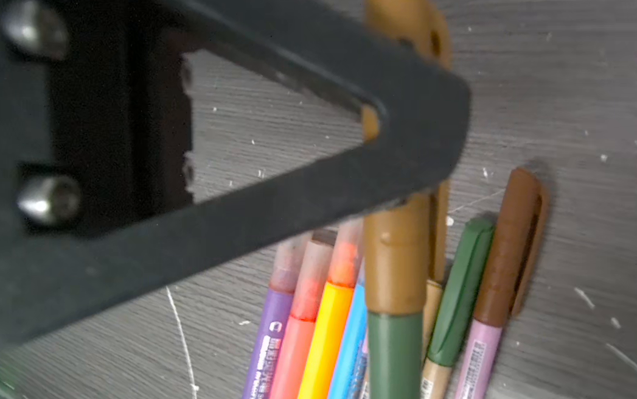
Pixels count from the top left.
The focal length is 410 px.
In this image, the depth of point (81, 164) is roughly 7 cm.
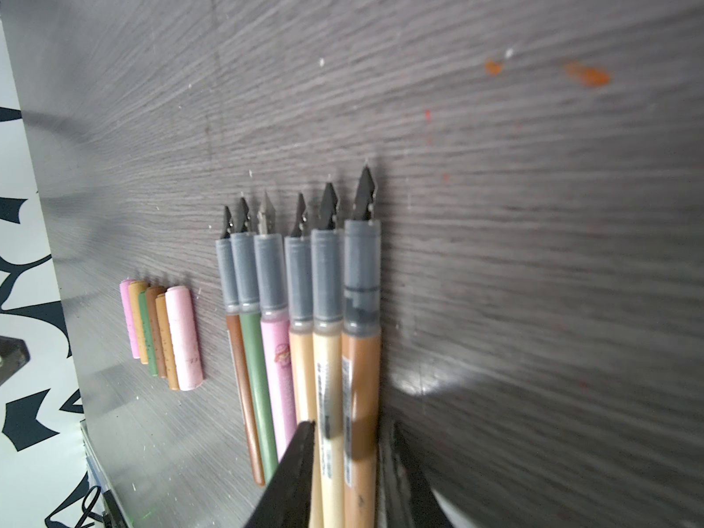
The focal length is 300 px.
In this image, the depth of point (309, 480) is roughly 8 cm.
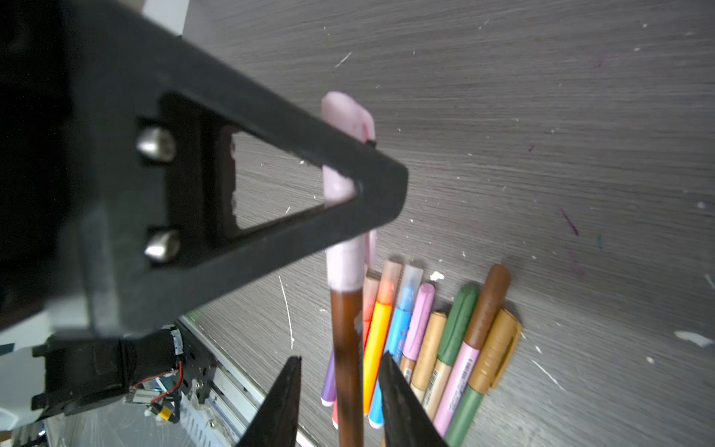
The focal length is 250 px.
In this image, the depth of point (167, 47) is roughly 5 cm.
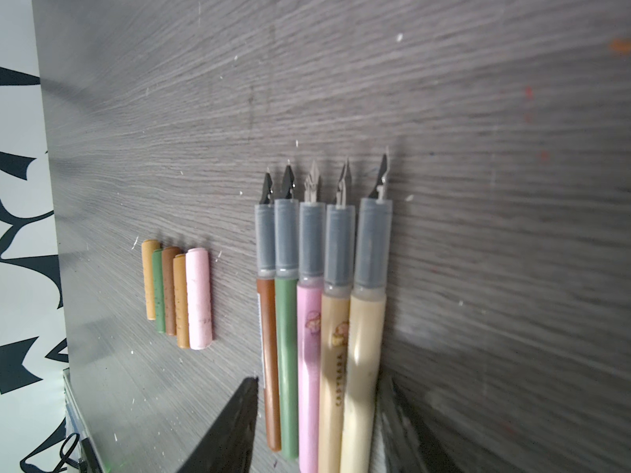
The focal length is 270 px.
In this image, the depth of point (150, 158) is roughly 21 cm.
